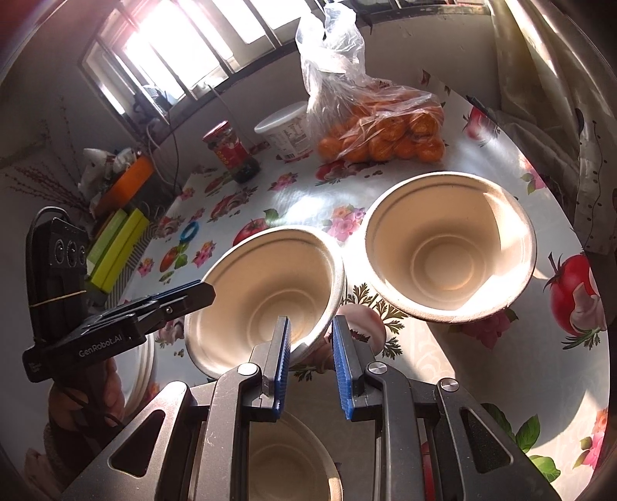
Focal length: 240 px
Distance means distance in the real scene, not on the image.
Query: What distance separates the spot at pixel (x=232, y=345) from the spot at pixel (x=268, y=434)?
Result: 7.8 cm
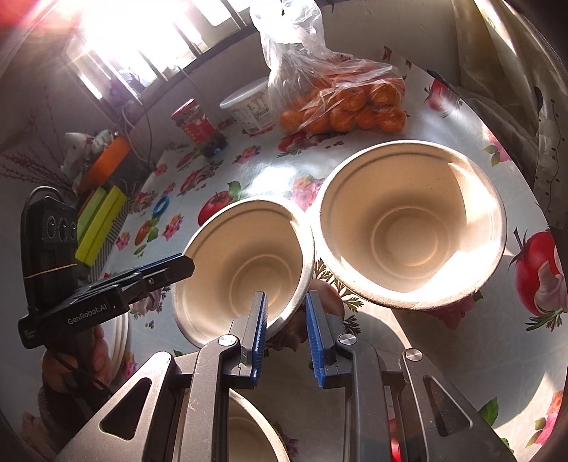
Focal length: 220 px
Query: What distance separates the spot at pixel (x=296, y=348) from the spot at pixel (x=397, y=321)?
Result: 7.8 cm
